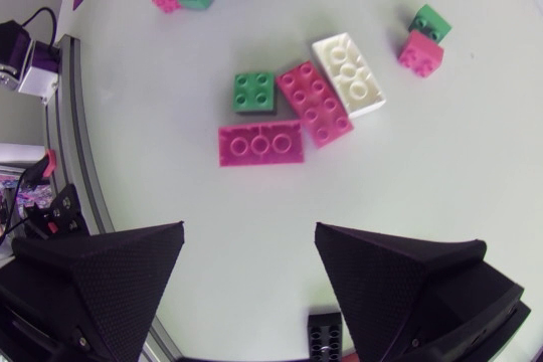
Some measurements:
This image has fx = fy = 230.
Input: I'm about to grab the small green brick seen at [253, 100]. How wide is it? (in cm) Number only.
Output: 3.1
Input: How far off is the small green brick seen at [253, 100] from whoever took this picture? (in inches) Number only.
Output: 6.6
